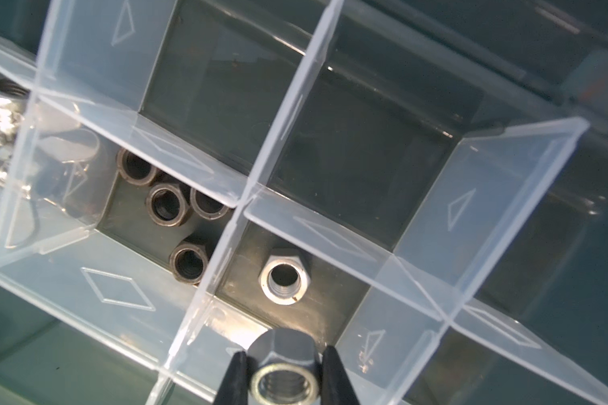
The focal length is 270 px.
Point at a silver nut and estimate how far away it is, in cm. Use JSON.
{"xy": [284, 365], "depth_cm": 8.2}
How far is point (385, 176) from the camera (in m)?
0.129
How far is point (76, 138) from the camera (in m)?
0.105
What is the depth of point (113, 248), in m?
0.136
